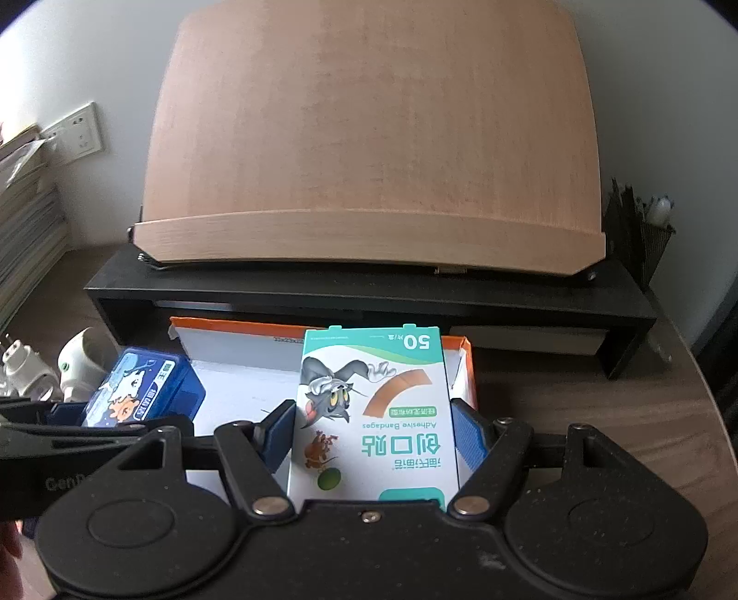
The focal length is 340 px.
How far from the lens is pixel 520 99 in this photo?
0.207 m

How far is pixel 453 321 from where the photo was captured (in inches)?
9.42

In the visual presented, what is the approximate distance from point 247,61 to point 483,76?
0.196m

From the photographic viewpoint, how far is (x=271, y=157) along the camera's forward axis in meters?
0.231

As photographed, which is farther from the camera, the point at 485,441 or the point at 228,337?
the point at 228,337

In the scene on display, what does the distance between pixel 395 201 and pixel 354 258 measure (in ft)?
0.167

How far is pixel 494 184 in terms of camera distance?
0.222m

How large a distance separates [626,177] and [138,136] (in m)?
0.643

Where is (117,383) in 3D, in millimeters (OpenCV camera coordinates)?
(-145, 35, 155)

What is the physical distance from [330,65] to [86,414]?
294 millimetres

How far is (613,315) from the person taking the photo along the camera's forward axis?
202 millimetres

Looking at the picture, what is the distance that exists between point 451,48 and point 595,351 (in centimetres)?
28.6

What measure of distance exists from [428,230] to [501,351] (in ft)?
0.413

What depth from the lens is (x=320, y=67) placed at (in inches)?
8.47

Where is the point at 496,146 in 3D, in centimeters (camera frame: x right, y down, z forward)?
(9.1, -12.9, 21.6)

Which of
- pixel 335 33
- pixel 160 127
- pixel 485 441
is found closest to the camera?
pixel 485 441

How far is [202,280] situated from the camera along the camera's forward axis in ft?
0.758

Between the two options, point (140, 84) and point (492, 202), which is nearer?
point (492, 202)

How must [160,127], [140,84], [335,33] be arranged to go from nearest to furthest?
[335,33] < [160,127] < [140,84]

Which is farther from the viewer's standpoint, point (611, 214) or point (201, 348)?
point (611, 214)

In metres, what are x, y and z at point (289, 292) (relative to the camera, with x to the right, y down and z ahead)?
(-0.054, -0.020, 0.219)

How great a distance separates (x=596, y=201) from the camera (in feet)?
0.708

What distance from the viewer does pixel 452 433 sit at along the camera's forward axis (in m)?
0.124
